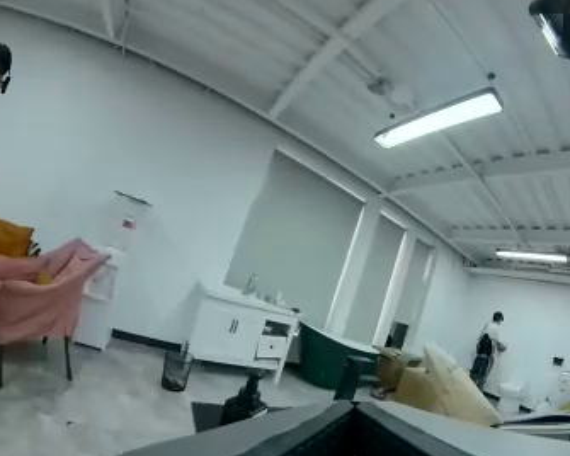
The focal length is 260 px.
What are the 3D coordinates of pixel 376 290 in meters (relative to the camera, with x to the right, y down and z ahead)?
(1.446, 0.985, 3.813)

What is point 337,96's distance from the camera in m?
2.458

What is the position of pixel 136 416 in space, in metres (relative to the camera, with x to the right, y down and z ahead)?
(-1.025, 1.126, 1.350)

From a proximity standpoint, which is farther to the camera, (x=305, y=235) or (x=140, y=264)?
(x=305, y=235)

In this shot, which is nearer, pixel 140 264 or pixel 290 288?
pixel 140 264

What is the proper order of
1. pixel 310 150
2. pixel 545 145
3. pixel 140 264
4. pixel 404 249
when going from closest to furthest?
pixel 545 145
pixel 140 264
pixel 310 150
pixel 404 249

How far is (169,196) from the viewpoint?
2719 millimetres

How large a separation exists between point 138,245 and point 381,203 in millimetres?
3249

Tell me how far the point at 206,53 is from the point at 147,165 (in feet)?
4.219

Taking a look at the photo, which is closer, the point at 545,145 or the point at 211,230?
the point at 545,145

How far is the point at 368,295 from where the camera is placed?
3.756 m

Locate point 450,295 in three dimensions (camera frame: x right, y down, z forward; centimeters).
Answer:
(334.8, 133.2, 438.6)

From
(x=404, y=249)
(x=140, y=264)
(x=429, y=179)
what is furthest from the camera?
(x=404, y=249)

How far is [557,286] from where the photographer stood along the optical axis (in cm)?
280.1

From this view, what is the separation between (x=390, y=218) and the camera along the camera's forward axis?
3.890 metres

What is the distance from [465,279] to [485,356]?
1731 millimetres

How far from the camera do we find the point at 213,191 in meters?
2.895

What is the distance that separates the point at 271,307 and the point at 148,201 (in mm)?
1642

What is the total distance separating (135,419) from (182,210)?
196.6 centimetres

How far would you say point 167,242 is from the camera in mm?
2687

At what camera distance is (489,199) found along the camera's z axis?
2720 mm

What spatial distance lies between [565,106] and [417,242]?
3251 mm

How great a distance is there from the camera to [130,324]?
8.111ft
